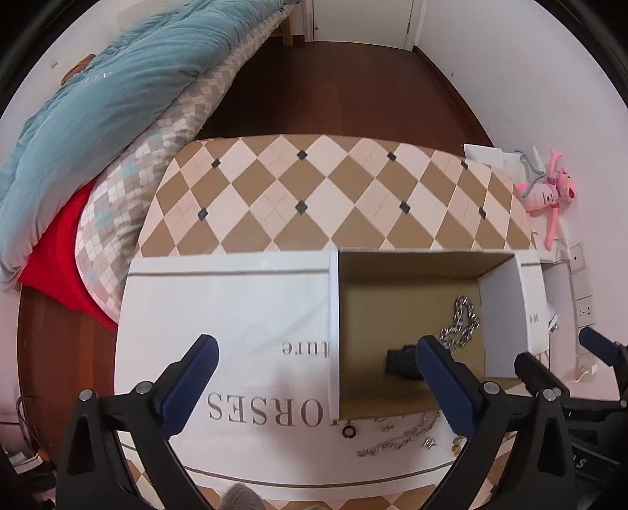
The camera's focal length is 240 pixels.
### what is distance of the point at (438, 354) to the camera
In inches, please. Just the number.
3.4

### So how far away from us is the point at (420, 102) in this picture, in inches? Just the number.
40.3

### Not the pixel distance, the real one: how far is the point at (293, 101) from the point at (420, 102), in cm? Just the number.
70.2

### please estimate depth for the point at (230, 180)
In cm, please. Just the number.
27.9

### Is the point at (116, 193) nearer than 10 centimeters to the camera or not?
No

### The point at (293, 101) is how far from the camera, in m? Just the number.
1.001

